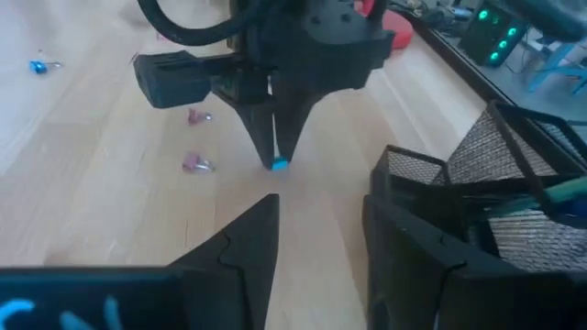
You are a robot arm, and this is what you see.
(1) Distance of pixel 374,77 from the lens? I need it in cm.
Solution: Roughly 42.6 cm.
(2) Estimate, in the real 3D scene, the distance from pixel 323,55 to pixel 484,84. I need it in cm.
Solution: Roughly 40.2 cm.
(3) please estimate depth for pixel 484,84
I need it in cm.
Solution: Roughly 44.9 cm.
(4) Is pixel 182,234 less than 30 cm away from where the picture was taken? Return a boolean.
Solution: True
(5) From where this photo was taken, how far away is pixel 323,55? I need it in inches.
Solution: Roughly 6.3 in.
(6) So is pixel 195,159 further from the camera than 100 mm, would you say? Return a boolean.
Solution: True
